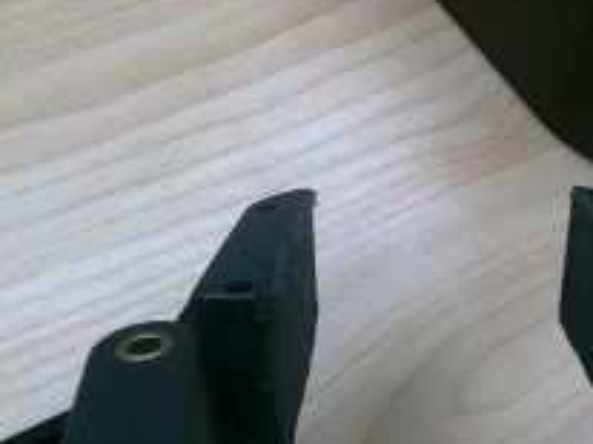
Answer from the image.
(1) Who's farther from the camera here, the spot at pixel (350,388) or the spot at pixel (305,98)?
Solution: The spot at pixel (305,98).
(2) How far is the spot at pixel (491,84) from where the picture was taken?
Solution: About 16.9 centimeters.
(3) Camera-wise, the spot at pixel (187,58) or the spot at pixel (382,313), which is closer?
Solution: The spot at pixel (382,313).
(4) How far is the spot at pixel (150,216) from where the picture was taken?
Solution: About 15.3 centimeters.
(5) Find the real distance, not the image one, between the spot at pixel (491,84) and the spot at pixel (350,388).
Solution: About 9.4 centimeters.
